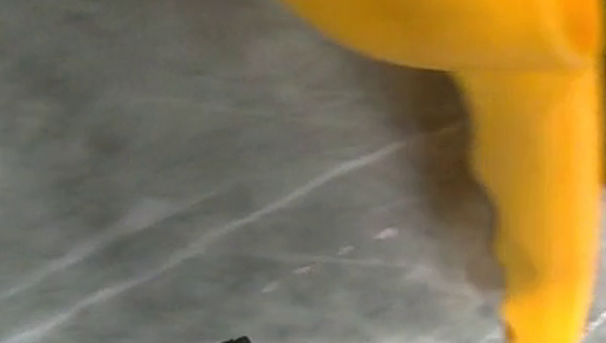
the spot at pixel 594,300 depth from viewpoint (inches)	9
range the spot at pixel 594,300 to the spot at pixel 257,139 (inches)	5
the spot at pixel 154,148 camera distance (inches)	6
range to the spot at pixel 151,304 (inches)	6
the spot at pixel 442,141 camera distance (inches)	7
line length the spot at pixel 442,141 to the spot at pixel 151,304 (inches)	3
camera range to the spot at pixel 141,167 (inches)	6
the spot at pixel 309,328/the spot at pixel 257,139 farther from lens	spot at pixel 309,328
